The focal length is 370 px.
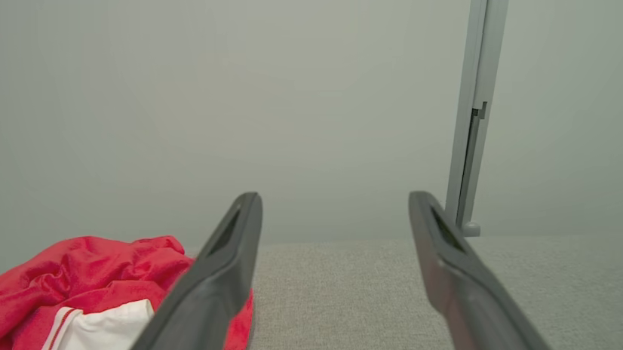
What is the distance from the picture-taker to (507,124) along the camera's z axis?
0.70 metres

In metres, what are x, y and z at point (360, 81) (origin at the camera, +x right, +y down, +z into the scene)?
(0.088, -0.168, 0.659)

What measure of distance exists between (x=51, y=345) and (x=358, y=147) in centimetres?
55.1

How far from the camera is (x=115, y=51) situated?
62.9 cm

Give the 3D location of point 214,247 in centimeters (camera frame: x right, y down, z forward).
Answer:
(-2.2, 1.7, 8.6)

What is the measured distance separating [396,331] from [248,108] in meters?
0.48

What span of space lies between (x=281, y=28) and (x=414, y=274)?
454mm

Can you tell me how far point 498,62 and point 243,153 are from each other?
50.5 centimetres

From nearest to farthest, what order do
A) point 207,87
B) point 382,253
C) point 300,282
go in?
point 300,282, point 382,253, point 207,87

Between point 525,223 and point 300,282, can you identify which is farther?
point 525,223

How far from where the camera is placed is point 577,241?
46.3cm

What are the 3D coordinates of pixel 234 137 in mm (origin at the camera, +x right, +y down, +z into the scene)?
(-140, -68, 685)

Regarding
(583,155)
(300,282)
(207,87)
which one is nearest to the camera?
(300,282)

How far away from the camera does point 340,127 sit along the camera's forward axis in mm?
686

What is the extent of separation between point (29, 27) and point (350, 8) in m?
0.52

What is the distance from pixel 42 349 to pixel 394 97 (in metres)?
0.59

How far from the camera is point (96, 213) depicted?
72.5 cm

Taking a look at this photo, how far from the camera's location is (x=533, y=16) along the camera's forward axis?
24.91 inches

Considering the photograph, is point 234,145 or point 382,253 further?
point 234,145

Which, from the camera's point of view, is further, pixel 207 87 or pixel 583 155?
pixel 583 155

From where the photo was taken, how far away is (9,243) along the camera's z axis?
0.74m

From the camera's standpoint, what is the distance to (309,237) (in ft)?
2.47

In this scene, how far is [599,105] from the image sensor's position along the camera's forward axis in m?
0.69
